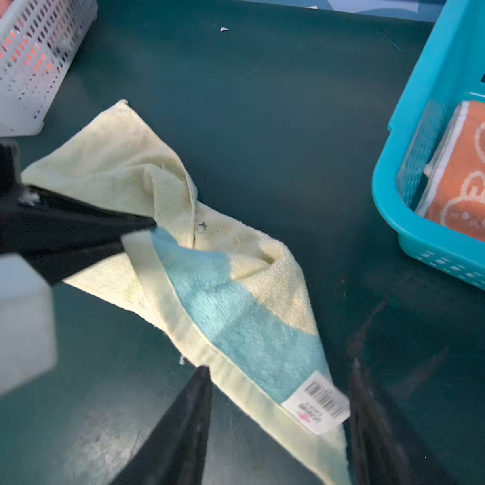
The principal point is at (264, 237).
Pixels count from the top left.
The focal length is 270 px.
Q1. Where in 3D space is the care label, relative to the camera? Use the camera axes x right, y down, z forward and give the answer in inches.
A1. (1.3, 4.4, 7.3)

